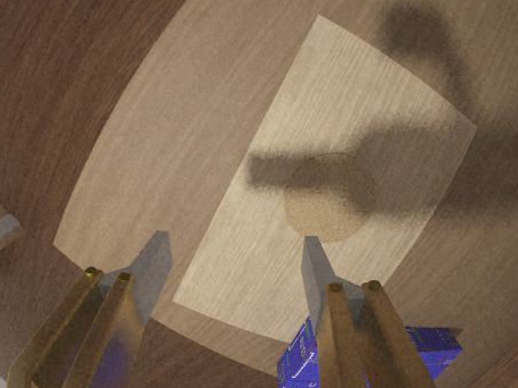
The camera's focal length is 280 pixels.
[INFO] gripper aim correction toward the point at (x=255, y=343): 0 inches right, 9 inches down
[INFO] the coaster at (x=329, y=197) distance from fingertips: 6 inches
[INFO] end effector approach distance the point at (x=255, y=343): 5 inches
